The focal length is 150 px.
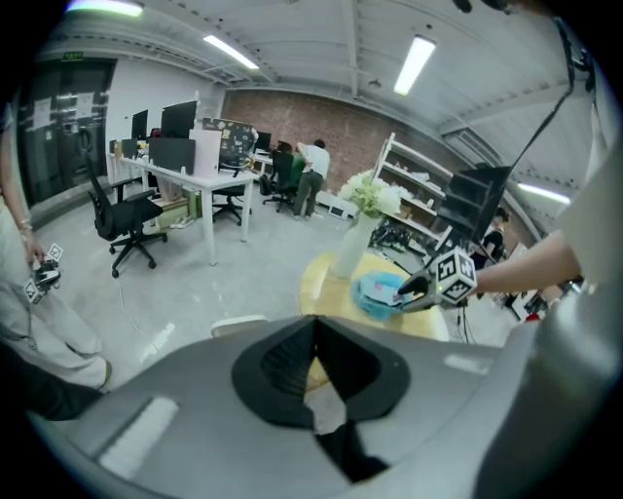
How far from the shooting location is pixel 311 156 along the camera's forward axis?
2032mm

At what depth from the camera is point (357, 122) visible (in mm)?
2673

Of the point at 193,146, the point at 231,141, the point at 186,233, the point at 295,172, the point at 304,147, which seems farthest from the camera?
the point at 295,172

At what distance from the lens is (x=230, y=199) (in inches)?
70.64

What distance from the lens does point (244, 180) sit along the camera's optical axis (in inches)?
44.08

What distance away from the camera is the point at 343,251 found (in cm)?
47.6

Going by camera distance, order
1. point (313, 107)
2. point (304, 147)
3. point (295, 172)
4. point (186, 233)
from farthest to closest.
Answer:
point (313, 107)
point (295, 172)
point (304, 147)
point (186, 233)

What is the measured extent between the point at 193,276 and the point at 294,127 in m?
3.643

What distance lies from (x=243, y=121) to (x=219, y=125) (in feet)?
11.619

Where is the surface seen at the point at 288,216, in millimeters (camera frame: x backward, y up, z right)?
(-2526, 416, -409)

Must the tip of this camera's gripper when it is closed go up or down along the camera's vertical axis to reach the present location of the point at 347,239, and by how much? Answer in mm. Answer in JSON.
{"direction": "up", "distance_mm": 58}

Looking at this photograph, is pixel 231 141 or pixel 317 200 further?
pixel 317 200

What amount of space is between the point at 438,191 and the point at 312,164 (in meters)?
2.486

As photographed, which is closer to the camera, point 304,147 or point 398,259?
point 304,147

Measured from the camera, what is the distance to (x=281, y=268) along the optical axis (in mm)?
1453

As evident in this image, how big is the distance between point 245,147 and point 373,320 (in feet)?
4.204

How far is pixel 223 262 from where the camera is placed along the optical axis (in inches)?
49.29

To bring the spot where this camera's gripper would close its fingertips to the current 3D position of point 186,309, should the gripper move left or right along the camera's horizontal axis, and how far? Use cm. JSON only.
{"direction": "left", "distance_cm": 88.6}

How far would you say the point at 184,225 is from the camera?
1424mm

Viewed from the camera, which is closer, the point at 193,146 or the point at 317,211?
the point at 193,146

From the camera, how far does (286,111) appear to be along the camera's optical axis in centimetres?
284.1

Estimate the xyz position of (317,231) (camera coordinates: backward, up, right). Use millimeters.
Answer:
(-2400, 151, 96)

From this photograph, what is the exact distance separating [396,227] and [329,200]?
1.666m

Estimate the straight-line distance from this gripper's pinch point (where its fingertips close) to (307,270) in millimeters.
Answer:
387

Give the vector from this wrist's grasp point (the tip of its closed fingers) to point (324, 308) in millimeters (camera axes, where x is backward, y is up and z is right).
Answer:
(-273, -135, 27)

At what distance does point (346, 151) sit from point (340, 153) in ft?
0.462

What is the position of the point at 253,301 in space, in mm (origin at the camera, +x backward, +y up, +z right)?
(-1048, -476, -455)
